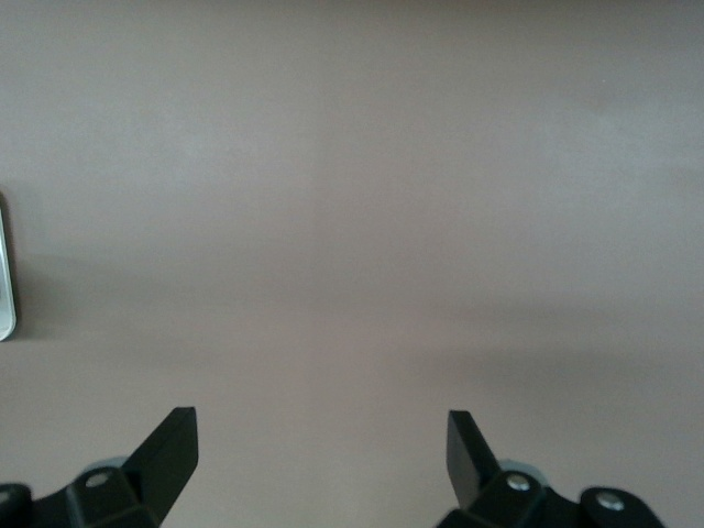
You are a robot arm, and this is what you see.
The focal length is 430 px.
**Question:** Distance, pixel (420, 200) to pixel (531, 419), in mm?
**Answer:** About 342 mm.

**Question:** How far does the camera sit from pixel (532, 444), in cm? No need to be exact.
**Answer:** Roughly 59 cm from the viewpoint.

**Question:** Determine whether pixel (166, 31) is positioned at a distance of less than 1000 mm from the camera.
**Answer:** Yep.

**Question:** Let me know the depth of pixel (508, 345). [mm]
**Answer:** The depth is 576 mm.

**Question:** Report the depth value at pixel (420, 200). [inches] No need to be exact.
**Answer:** About 22 in.

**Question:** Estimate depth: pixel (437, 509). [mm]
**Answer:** I'd estimate 612 mm.

